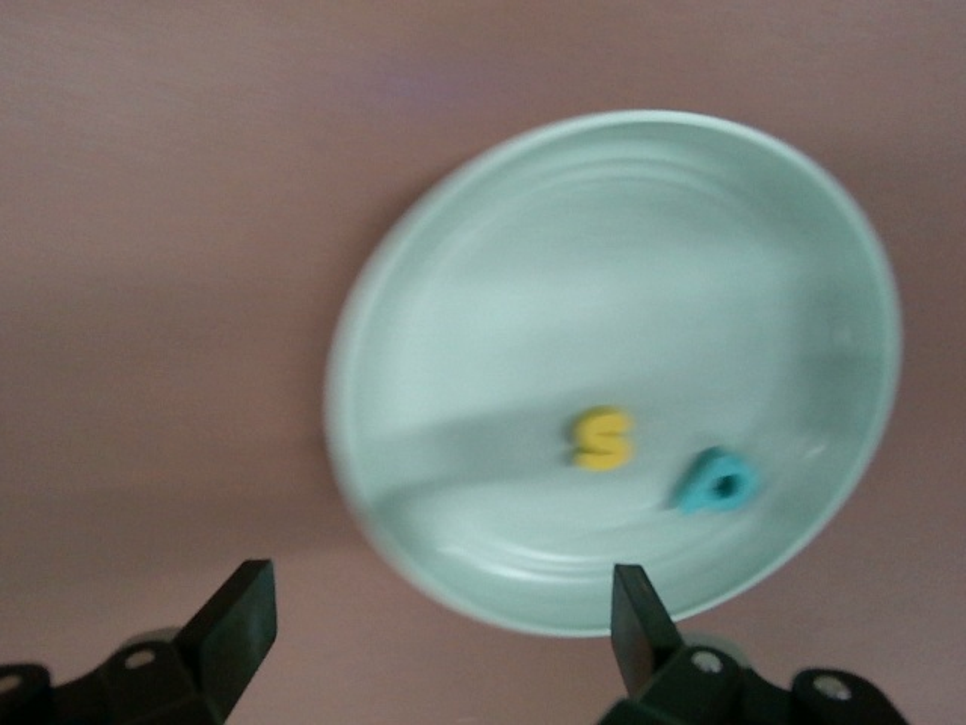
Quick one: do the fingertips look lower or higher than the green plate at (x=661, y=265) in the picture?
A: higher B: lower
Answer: B: lower
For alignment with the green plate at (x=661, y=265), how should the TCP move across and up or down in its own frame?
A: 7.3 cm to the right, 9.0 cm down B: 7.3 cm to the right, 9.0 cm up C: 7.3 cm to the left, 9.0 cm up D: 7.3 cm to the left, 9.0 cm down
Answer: B: 7.3 cm to the right, 9.0 cm up
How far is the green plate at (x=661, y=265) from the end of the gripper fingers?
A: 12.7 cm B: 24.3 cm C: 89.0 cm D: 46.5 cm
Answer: A: 12.7 cm
